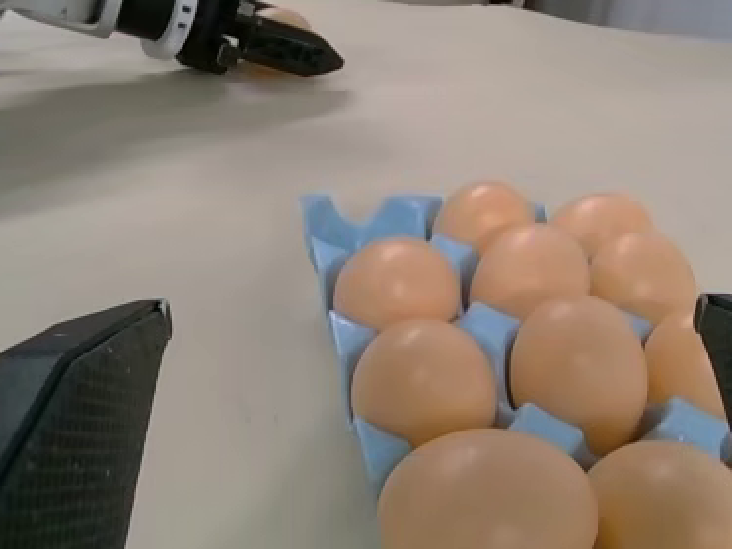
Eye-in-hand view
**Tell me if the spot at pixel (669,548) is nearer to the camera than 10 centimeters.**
no

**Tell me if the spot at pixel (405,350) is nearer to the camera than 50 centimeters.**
yes

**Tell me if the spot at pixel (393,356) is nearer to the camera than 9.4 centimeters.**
no

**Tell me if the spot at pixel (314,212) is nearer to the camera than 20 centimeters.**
no

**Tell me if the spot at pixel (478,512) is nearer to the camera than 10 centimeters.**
no

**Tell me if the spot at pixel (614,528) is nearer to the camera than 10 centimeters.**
no

